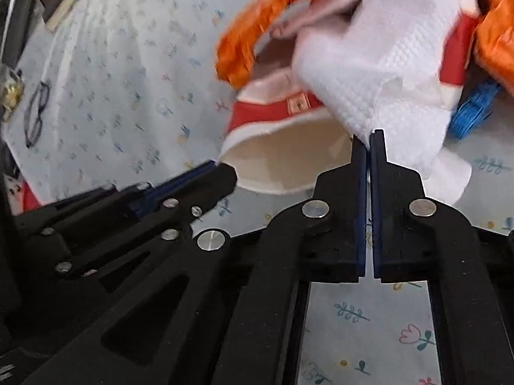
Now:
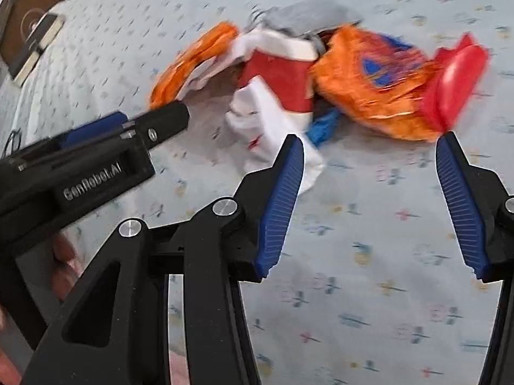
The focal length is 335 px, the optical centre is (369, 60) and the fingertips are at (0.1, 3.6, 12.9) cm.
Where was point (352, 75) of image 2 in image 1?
out of view
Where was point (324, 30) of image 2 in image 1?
out of view
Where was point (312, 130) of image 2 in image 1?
[464, 112]
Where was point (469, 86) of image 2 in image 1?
out of view
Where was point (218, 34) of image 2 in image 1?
out of view
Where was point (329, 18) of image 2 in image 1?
out of view
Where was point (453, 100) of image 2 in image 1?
out of view
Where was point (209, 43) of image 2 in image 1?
out of view
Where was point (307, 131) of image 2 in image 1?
[458, 113]
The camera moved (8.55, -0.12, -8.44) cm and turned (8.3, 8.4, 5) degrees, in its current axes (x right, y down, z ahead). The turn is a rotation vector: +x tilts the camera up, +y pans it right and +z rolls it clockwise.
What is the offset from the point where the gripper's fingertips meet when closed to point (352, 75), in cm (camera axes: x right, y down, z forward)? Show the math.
In image 1: out of view, so can't triangulate
Depth ≈ 30.7 cm
Right of the camera = (x - centre x) * depth / focal length = (352 - 369) * 30.7 / 335 = -1.6 cm
Down from the camera = (y - centre y) * depth / focal length = (75 - 60) * 30.7 / 335 = 1.4 cm
From the fingertips = (right, down, depth) - fingertips = (-1.6, 1.4, 30.7) - (0.1, 3.6, 12.9) = (-1.7, -2.2, 17.8) cm
If I closed now, would that point be between the fingertips? no
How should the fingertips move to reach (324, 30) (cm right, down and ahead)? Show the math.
In image 1: out of view, so can't triangulate
Depth ≈ 35.4 cm
Right of the camera = (x - centre x) * depth / focal length = (324 - 369) * 35.4 / 335 = -4.8 cm
Down from the camera = (y - centre y) * depth / focal length = (30 - 60) * 35.4 / 335 = -3.2 cm
From the fingertips = (right, down, depth) - fingertips = (-4.8, -3.2, 35.4) - (0.1, 3.6, 12.9) = (-4.9, -6.8, 22.5) cm
If I closed now, would that point be between the fingertips? no
